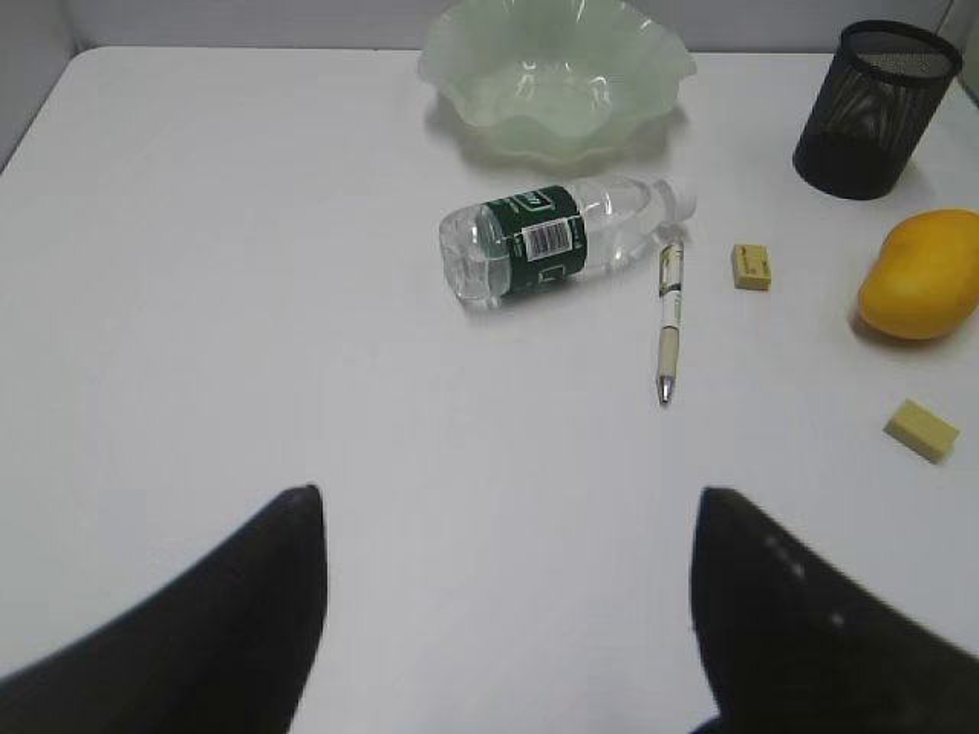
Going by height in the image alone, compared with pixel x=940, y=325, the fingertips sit lower.
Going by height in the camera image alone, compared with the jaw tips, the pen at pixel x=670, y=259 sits higher.
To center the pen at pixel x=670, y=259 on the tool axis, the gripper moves 0.12m to the right and 0.06m down.
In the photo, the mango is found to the right of the gripper.
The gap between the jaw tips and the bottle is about 0.33m.
